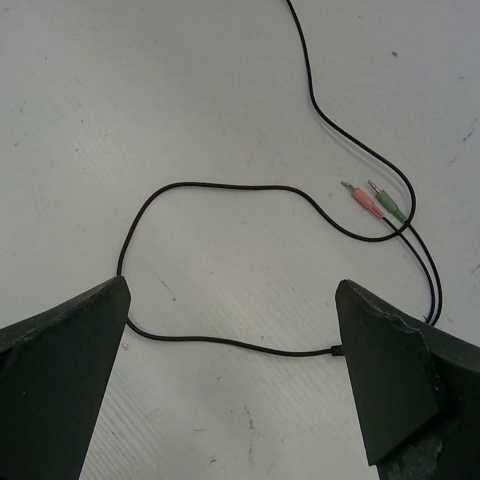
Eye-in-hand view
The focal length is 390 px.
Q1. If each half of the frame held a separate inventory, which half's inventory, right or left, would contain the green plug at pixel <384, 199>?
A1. right

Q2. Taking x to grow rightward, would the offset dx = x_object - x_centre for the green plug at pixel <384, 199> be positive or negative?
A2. positive

